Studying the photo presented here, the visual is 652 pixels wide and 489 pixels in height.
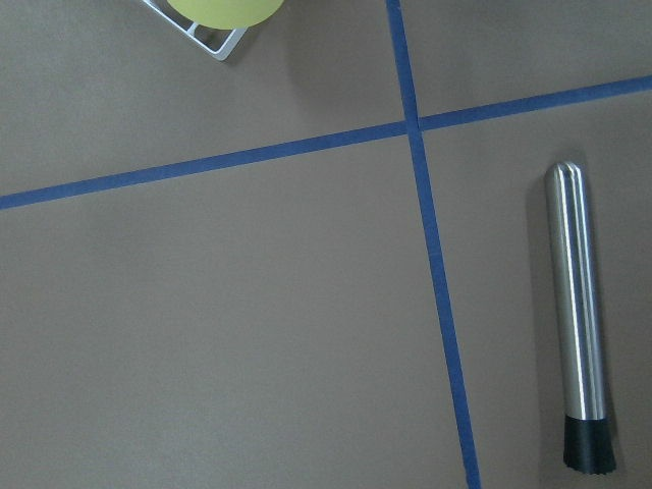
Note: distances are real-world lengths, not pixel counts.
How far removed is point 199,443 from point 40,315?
0.156 metres

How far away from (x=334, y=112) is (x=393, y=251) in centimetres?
10.9

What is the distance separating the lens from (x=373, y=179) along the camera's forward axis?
0.342 m

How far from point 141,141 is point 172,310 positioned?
0.128m

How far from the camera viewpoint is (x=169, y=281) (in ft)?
1.161

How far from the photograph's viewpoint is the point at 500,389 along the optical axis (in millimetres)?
342

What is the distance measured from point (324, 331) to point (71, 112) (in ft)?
0.818

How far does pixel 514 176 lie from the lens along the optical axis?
337 millimetres

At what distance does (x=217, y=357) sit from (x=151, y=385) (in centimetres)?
5.6

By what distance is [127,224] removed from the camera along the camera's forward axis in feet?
1.161

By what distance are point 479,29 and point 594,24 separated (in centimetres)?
8.0

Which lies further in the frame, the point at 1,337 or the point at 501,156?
the point at 1,337

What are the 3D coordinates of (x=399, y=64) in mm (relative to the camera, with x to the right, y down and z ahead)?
(52, -130, 338)

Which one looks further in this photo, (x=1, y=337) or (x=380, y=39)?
(x=1, y=337)

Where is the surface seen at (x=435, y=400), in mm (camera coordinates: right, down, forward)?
(79, 112, 345)

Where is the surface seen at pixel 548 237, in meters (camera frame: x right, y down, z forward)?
(0.158, -0.007, 0.337)

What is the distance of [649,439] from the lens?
338 mm

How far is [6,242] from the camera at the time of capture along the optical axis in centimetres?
36.0

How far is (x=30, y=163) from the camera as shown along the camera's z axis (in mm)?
357

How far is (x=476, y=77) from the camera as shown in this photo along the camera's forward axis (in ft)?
1.102
